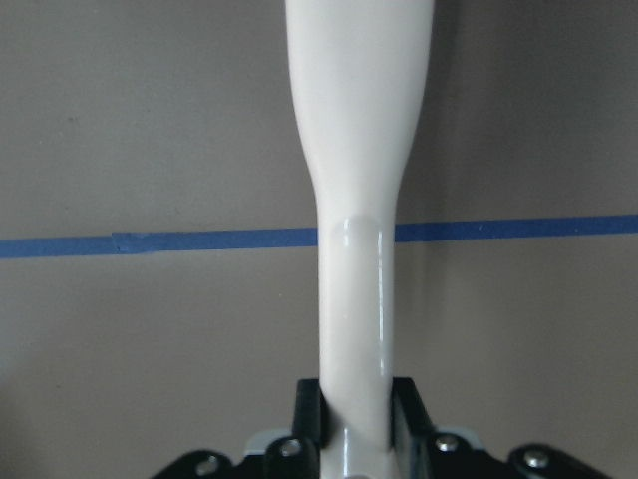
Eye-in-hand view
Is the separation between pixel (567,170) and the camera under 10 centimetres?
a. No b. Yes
a
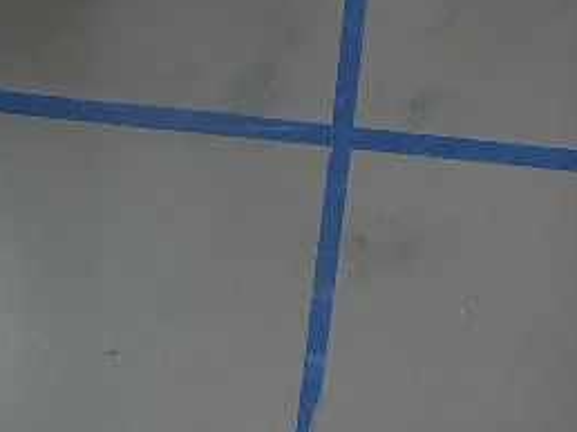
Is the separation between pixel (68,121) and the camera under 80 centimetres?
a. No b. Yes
b
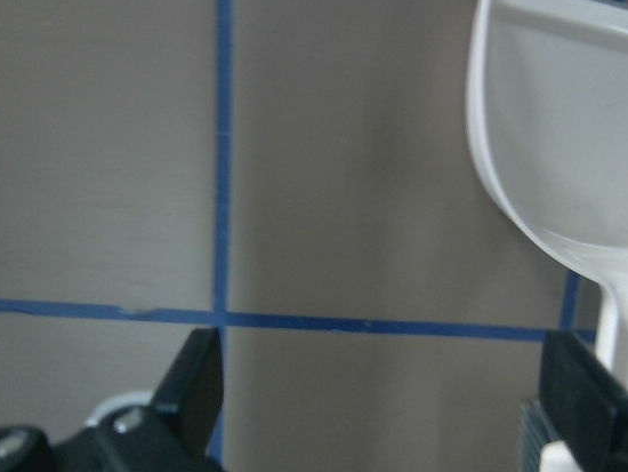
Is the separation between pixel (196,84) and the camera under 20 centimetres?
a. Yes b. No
b
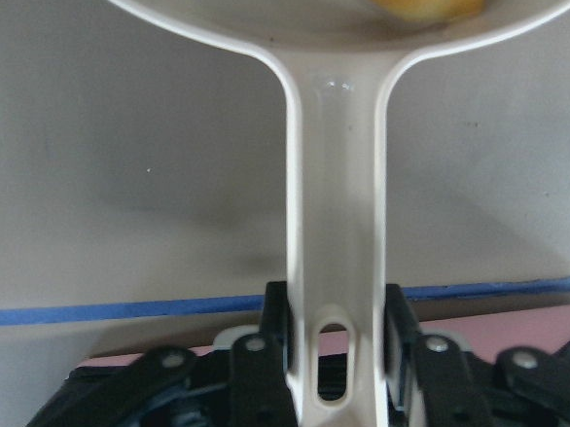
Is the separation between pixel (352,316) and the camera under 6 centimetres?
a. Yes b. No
b
